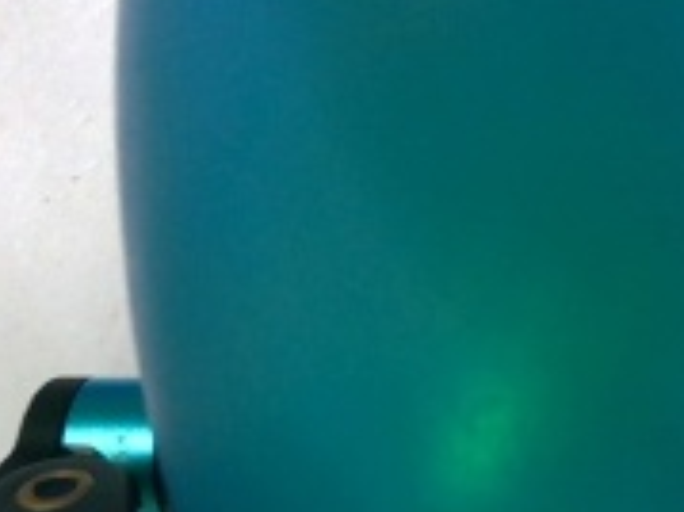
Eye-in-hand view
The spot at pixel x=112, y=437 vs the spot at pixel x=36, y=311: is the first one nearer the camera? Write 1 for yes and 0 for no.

1

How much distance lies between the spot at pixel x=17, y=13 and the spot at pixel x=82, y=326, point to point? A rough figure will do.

About 10 cm

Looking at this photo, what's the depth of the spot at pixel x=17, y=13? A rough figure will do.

About 24 cm

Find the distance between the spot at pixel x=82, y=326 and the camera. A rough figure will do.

About 21 cm

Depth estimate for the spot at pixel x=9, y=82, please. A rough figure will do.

About 24 cm

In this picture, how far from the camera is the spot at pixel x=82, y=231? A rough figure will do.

About 22 cm

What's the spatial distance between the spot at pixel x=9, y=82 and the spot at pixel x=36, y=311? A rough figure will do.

About 7 cm

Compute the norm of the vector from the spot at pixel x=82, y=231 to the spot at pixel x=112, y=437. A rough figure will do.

About 13 cm

